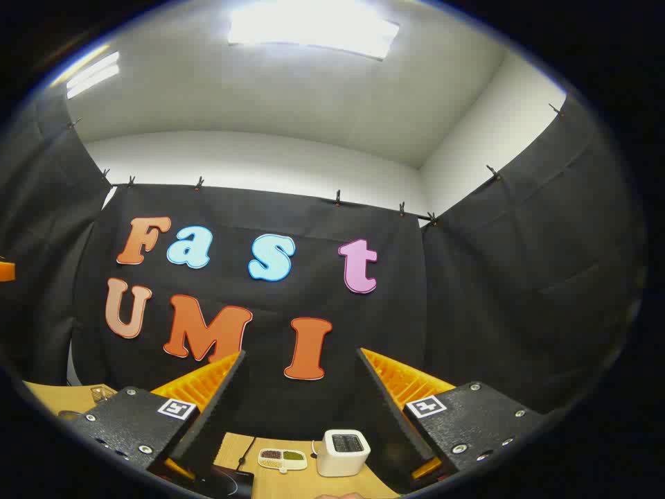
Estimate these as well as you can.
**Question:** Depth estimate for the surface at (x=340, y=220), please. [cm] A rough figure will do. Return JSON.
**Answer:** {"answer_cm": 105}

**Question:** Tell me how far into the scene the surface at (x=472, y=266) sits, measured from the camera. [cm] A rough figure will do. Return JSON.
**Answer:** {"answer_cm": 81}

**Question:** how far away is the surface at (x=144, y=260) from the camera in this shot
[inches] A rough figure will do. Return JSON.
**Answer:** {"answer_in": 28}

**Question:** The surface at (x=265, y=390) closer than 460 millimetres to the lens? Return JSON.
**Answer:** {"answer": false}

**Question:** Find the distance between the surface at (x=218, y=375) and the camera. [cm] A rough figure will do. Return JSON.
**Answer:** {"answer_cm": 10}

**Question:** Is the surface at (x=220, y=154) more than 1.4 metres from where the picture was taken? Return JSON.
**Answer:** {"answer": true}

